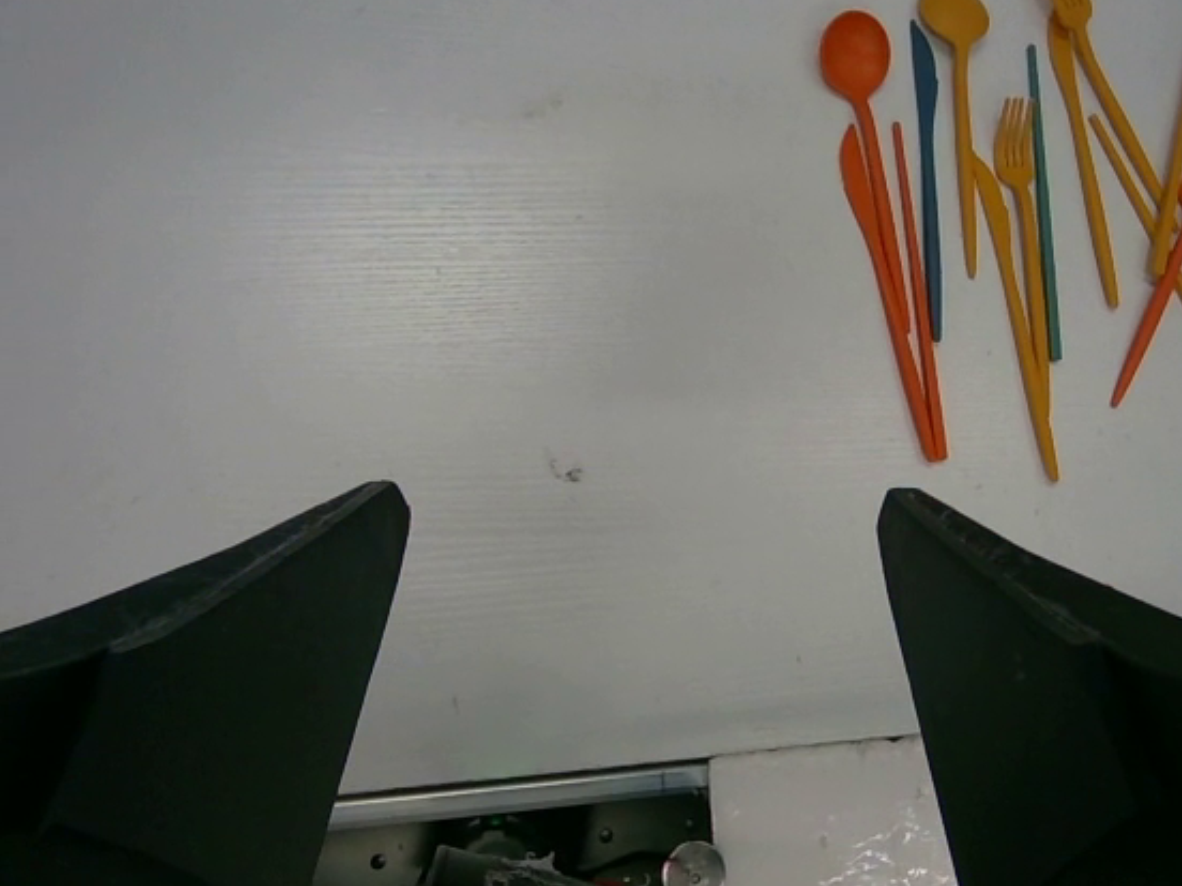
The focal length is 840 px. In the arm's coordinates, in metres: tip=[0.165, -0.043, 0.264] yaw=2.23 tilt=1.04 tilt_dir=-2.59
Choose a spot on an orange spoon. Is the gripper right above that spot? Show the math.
Orange spoon: pixel (855, 50)
Spot straight below the gripper: (564, 519)
Error right in the picture ~ 0.149 m
Error up in the picture ~ 0.250 m
Picture right, in the arm's axes = (cos(yaw), sin(yaw)) = (cos(2.23), sin(2.23)) = (-0.612, 0.790)
Picture up, in the arm's axes = (-sin(yaw), cos(yaw)) = (-0.790, -0.612)
Move = error right * picture right + error up * picture up = 0.149 * (-0.612, 0.790) + 0.250 * (-0.790, -0.612) = (-0.289, -0.035) m
Target = tip + move = (0.165, -0.043) + (-0.289, -0.035) = (-0.124, -0.078) m
Length of the move = sqrt((-0.289)**2 + (-0.035)**2) = 0.291 m
Lined up (within 0.02 m)? 0.291 >= 0.02, so no
